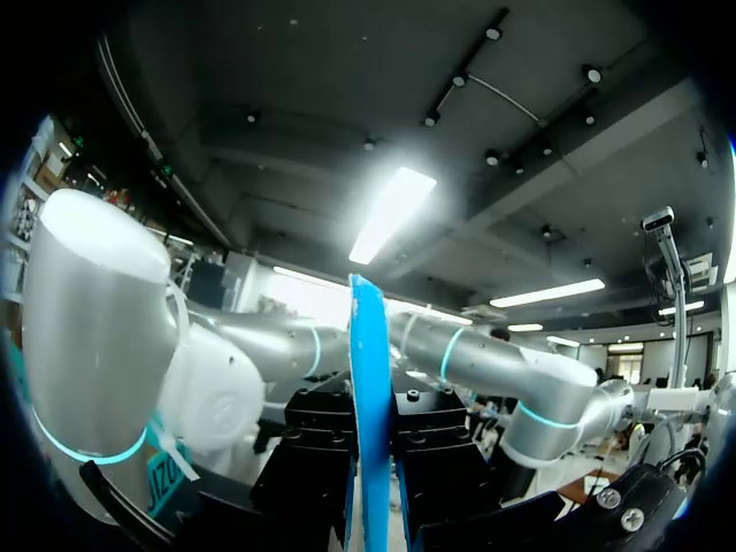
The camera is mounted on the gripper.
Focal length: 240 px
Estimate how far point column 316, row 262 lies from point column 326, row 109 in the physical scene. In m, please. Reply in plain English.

Measured in 3D, the distance from point column 326, row 109 to point column 316, row 262 is 3.33 m.

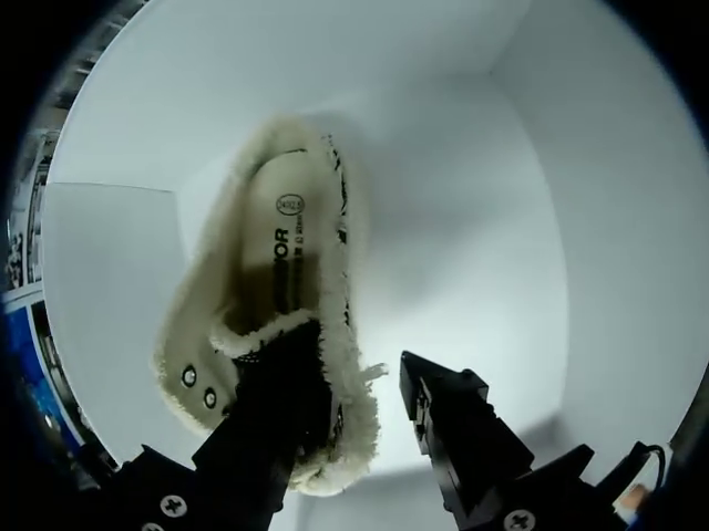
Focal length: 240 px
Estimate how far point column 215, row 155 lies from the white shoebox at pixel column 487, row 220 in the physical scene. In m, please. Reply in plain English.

Measured in 3D, the distance from the white shoebox at pixel column 487, row 220 to point column 215, row 155 is 0.21 m.

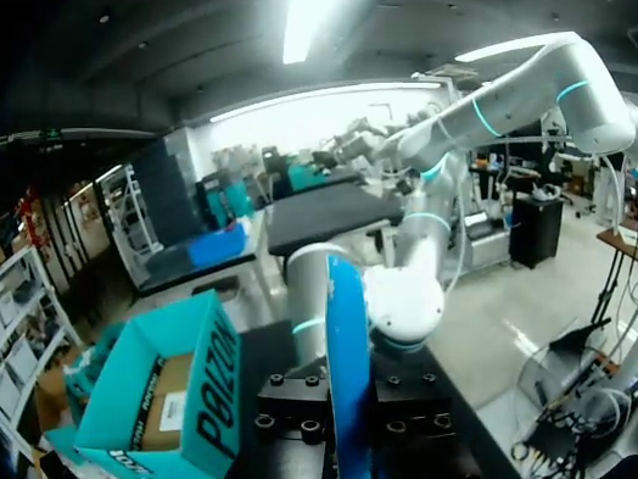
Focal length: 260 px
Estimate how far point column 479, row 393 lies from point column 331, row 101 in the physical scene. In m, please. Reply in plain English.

Measured in 3D, the distance from point column 331, row 101 to point column 479, row 393 is 5.32 m.

